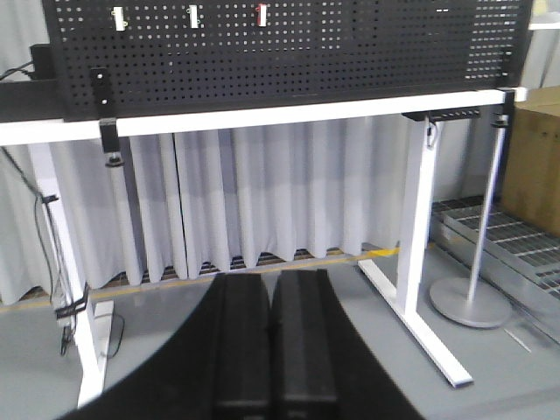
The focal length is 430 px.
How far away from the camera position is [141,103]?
2.718 feet

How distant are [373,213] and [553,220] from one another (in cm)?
66.4

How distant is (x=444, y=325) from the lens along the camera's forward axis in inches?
58.94

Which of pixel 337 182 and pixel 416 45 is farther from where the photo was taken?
pixel 337 182

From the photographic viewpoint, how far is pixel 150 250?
1.649 meters

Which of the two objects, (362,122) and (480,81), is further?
(362,122)

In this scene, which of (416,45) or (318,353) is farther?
(416,45)

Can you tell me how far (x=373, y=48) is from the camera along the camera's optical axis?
900mm

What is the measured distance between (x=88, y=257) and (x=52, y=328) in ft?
0.876

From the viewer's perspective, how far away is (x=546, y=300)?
1.429m

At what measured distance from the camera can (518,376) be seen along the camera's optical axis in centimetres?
128.3

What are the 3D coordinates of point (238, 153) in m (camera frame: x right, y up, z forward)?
(-0.113, 0.138, 1.596)

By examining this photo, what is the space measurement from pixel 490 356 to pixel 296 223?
0.828 m

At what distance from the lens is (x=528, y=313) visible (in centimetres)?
151.0

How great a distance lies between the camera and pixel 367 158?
5.730ft

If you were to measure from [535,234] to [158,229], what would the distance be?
1.445 meters

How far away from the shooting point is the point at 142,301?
164.6cm

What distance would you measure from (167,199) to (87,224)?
11.81 inches

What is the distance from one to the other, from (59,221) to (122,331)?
1.902ft

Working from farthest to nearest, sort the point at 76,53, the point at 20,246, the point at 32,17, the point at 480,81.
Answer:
the point at 20,246, the point at 32,17, the point at 480,81, the point at 76,53

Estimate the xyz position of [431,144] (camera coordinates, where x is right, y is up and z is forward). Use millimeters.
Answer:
(468, 133, 1246)

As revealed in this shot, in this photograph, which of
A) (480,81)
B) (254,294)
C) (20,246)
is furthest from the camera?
(20,246)

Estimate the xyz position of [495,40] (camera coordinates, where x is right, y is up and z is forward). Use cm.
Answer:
(50.2, 33.3, 96.2)
